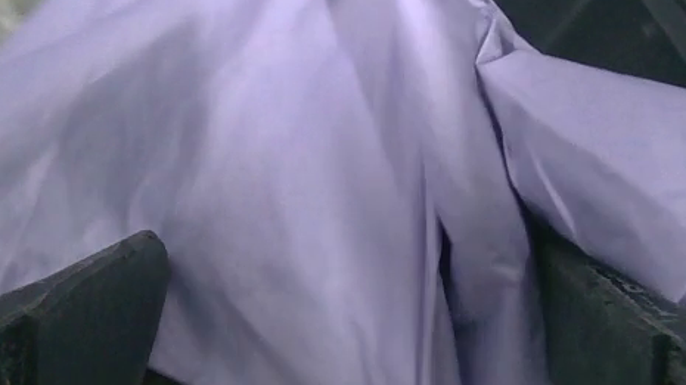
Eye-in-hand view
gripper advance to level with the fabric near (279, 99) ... 0.019 m
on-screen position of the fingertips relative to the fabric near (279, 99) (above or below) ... below
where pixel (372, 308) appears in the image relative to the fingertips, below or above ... below
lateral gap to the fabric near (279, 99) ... 0.015 m left
